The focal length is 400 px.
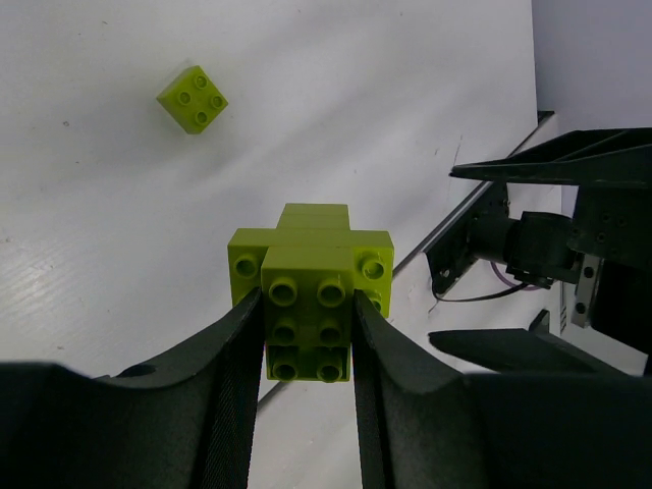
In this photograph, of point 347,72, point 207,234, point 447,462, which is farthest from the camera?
point 347,72

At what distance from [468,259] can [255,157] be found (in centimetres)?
36.5

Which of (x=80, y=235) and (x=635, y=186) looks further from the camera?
(x=80, y=235)

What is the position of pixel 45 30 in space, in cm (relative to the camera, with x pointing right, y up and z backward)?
(-15.3, 11.9, -21.7)

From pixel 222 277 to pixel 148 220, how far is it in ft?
0.248

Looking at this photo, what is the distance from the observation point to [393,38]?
1.277 feet

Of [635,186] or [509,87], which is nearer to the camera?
[635,186]

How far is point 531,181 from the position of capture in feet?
0.525

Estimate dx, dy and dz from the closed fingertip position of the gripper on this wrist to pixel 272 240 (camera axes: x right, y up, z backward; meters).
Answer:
(-0.014, 0.020, -0.001)

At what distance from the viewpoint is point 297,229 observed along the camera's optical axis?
0.528ft

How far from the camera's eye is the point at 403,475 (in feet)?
0.199

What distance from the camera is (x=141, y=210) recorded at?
271mm

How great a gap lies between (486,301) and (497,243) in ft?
0.620

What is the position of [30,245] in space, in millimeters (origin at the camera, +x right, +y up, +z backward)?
(-174, 1, -233)

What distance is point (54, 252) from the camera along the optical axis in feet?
0.796

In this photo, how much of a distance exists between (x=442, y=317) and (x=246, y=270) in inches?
19.09

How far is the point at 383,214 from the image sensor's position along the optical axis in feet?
1.433

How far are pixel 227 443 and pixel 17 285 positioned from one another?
0.708ft

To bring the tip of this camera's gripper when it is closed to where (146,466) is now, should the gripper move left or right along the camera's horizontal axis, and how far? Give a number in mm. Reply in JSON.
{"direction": "left", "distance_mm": 20}

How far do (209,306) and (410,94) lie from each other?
29.7cm

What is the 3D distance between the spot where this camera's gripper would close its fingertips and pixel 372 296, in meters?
0.024

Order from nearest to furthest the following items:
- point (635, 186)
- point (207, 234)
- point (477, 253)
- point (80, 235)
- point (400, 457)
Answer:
point (400, 457) < point (635, 186) < point (80, 235) < point (207, 234) < point (477, 253)

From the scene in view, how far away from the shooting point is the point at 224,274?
0.324m

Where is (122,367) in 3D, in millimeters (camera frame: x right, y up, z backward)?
(-146, -87, -286)

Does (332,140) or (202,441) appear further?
(332,140)

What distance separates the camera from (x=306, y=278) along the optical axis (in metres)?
0.131

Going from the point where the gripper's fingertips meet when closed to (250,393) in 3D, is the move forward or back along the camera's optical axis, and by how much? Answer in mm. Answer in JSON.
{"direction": "back", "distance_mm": 35}
